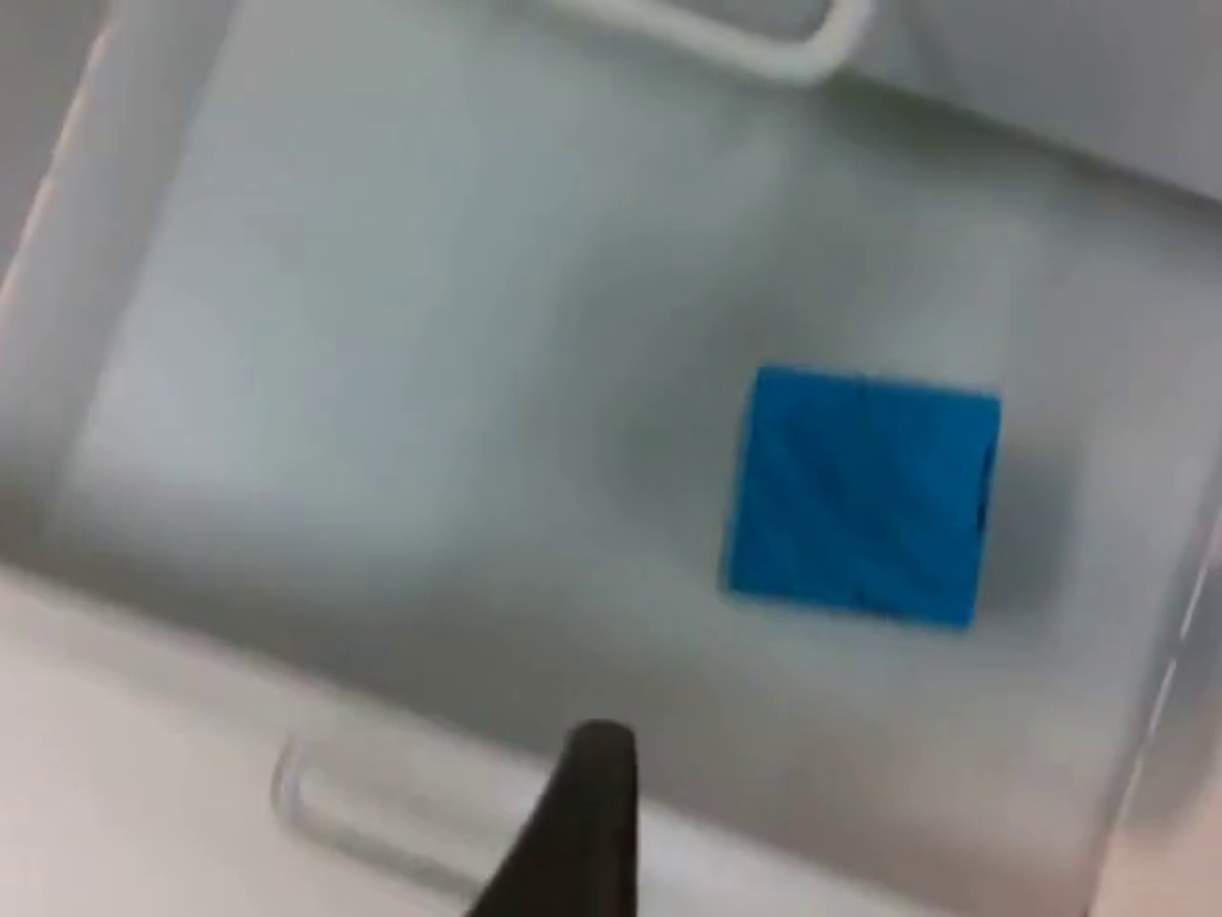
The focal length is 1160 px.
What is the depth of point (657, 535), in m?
0.30
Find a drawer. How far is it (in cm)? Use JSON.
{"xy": [382, 363], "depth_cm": 30.5}
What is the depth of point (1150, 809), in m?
0.28
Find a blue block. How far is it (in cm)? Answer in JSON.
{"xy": [867, 493], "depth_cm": 23.7}
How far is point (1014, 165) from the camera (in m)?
0.26
